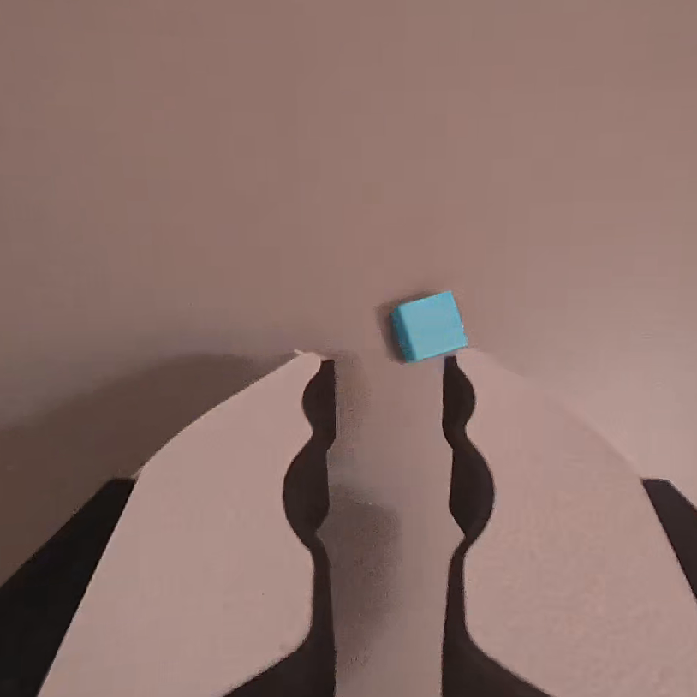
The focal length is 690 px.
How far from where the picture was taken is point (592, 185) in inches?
7.41

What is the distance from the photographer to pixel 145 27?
0.18 m

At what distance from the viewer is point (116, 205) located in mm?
179

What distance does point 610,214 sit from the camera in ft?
0.62

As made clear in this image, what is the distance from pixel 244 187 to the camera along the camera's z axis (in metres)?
0.18

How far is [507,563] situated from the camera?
7.8 cm

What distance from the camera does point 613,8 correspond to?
192 mm

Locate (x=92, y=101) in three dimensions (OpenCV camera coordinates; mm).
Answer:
(-62, -60, 181)

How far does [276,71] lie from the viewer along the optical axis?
0.18m

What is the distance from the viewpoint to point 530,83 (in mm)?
189
